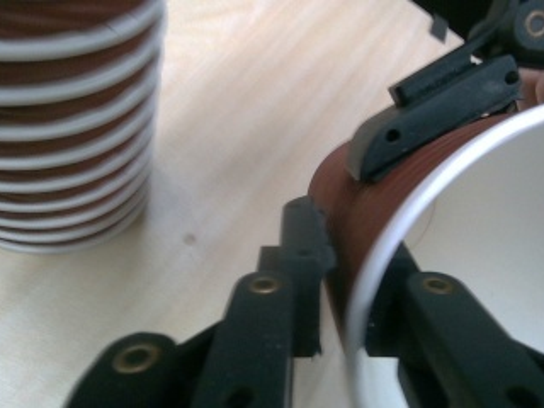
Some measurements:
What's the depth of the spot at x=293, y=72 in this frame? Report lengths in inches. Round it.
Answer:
roughly 11 in
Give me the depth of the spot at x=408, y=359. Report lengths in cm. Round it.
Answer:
roughly 7 cm
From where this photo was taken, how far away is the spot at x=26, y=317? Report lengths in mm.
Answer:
roughly 159 mm
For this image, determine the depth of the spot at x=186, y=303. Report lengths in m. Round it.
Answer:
roughly 0.18 m
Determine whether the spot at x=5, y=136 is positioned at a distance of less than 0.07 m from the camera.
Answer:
no
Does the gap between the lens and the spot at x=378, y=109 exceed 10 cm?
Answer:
yes
